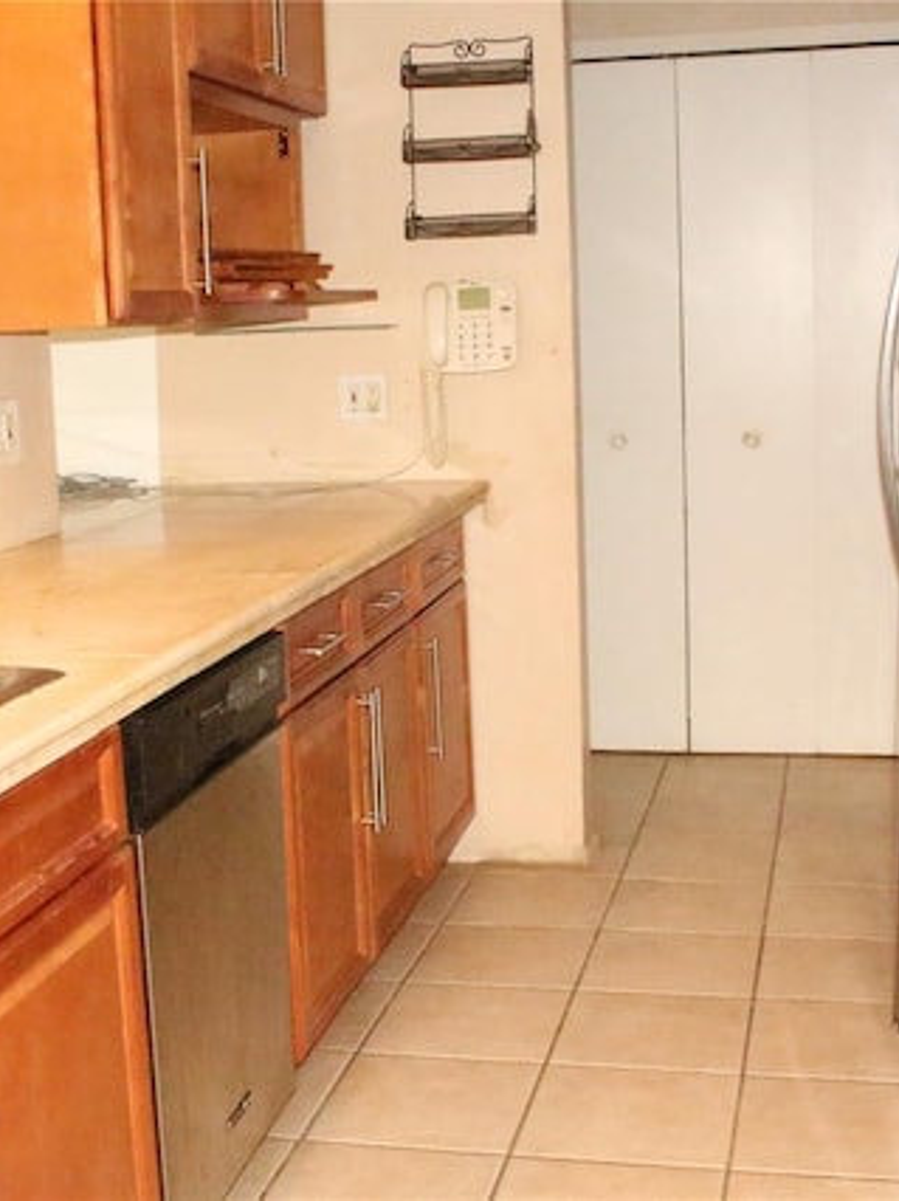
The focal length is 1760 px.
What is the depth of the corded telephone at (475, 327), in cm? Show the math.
Edge pixels: (470, 280), (470, 374)
Actual size across the view ≈ 20.1 cm
Apparent size = 374 − 280 = 94 px
Distance = focal length × actual size ÷ apparent size = 1760 × 20.1 ÷ 94 = 376.3 cm
